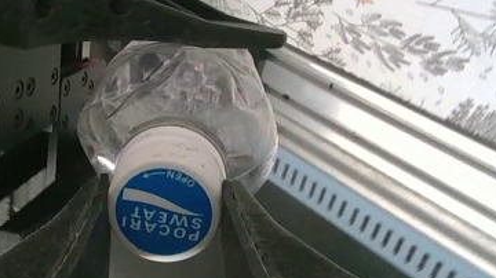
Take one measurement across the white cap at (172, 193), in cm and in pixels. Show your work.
Actual size: about 2.7 cm
Endpoints: (111, 186), (219, 200)
Size in pixels = sqrt((219 - 111)^2 + (200 - 186)^2) = 109 px
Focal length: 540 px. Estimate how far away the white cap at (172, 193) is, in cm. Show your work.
Distance = focal length * actual size / size in pixels = 540 * 2.7 / 109 = 13.4 cm
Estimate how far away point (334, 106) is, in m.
0.47
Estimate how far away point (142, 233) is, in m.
0.10
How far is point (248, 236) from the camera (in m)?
0.10
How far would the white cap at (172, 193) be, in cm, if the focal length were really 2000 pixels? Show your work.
Distance = focal length * actual size / size in pixels = 2000 * 2.7 / 109 = 49.5 cm
